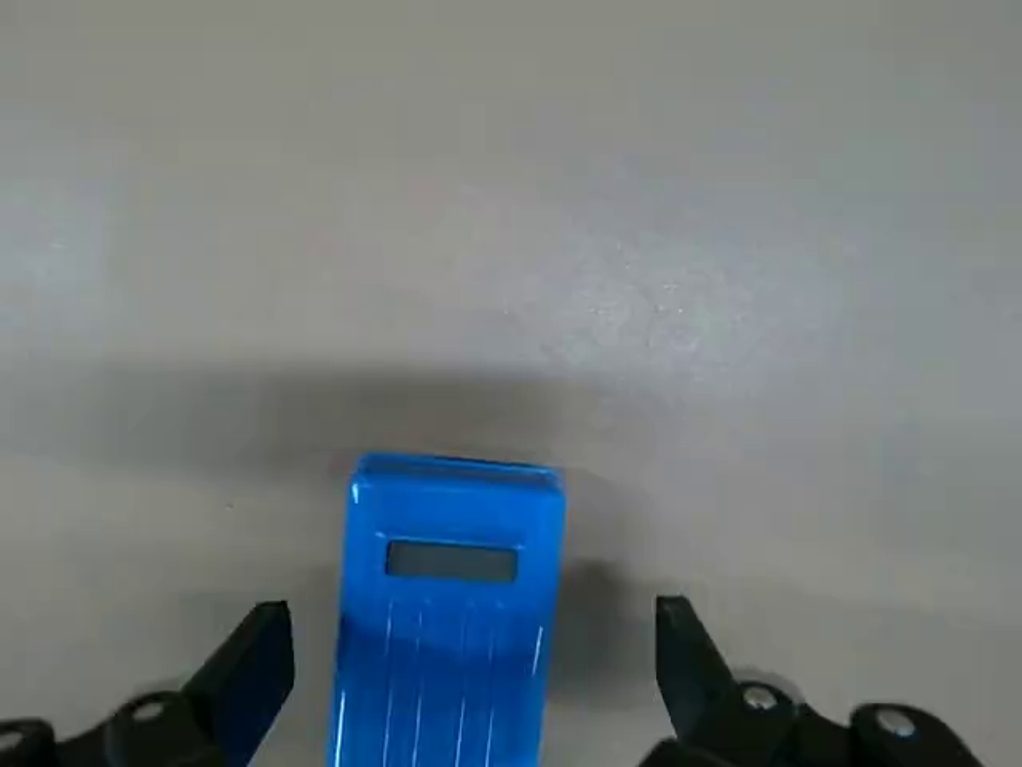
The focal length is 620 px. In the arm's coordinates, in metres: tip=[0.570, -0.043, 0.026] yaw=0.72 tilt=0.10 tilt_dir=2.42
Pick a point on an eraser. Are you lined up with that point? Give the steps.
Eraser: pixel (454, 600)
Spot straight below the gripper: (479, 602)
Offset right in the image ≈ -0.005 m
Offset up in the image ≈ 0.005 m
Image right, in the arm's axes = (cos(yaw), sin(yaw)) = (cos(0.72), sin(0.72)) = (0.752, 0.659)
Image up, in the arm's axes = (-sin(yaw), cos(yaw)) = (-0.659, 0.752)
Move = offset right × image right + offset up × image up = -0.005 × (0.752, 0.659) + 0.005 × (-0.659, 0.752) = (-0.007, 0.000) m
Goal = tip + move = (0.570, -0.043) + (-0.007, 0.000) = (0.563, -0.043) m
Distance to move = √((-0.007)² + 0.000²) = 0.007 m
Lined up (within 0.02 m)? 0.007 < 0.02, so yes
